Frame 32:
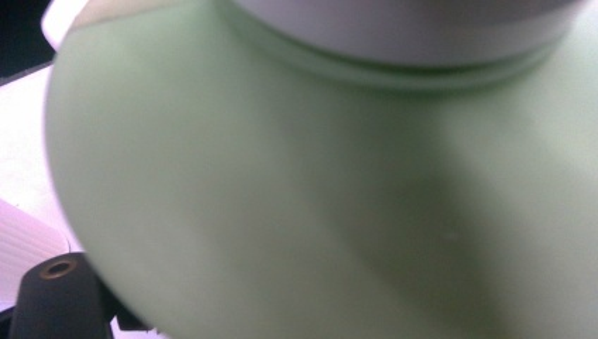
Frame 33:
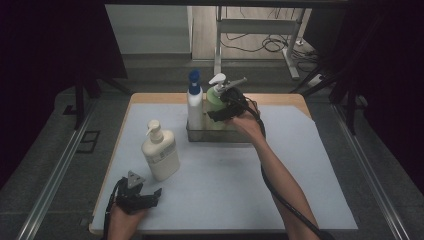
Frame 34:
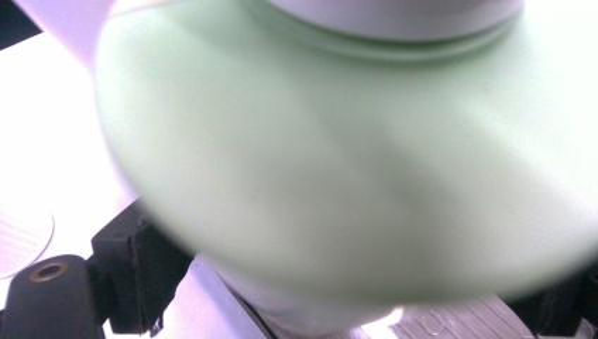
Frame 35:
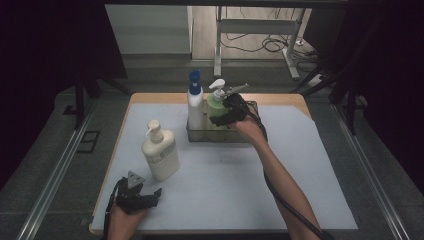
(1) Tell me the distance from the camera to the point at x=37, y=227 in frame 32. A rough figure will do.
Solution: 21 cm.
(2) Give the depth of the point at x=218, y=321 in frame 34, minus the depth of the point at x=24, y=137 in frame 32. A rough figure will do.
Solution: -10 cm.
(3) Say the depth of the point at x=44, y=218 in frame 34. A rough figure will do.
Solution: 22 cm.
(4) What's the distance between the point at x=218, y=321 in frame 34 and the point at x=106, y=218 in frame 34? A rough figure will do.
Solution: 11 cm.
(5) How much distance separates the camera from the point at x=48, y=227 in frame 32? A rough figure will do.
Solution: 23 cm.
